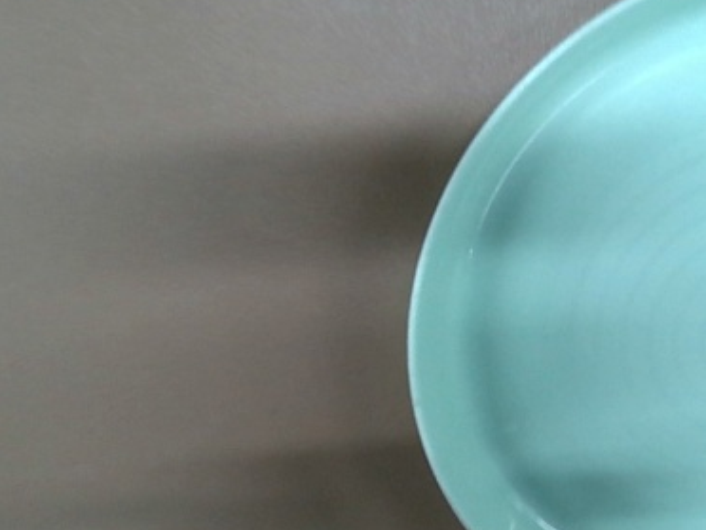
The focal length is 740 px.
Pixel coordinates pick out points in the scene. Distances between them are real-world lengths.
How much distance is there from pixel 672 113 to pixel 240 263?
11.6 cm

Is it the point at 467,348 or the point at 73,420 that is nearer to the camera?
the point at 467,348

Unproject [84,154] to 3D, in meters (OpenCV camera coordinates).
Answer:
(-0.067, -0.027, 0.201)

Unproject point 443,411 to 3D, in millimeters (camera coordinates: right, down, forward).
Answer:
(25, 41, 202)

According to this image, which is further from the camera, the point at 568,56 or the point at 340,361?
the point at 340,361

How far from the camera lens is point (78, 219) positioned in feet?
0.678

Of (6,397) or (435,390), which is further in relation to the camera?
(6,397)

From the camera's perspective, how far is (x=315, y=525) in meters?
0.222

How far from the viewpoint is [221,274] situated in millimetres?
204

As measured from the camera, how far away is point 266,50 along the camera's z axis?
18.6cm

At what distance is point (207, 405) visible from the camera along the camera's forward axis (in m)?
0.216

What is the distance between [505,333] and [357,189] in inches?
2.13

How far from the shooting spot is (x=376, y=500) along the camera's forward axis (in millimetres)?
216

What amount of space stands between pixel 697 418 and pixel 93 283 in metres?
0.170

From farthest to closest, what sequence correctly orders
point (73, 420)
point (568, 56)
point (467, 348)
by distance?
point (73, 420), point (467, 348), point (568, 56)

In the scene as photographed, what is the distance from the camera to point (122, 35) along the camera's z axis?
0.191 metres

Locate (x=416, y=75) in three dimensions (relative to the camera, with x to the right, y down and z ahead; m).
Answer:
(0.016, -0.045, 0.181)

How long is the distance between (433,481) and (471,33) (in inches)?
4.86

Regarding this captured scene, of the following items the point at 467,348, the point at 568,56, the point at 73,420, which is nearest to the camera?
the point at 568,56

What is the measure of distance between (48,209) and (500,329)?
123 millimetres

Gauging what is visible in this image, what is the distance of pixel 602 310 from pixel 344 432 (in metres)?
0.081

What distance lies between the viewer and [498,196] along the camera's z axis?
0.601 ft

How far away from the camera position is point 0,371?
224 millimetres
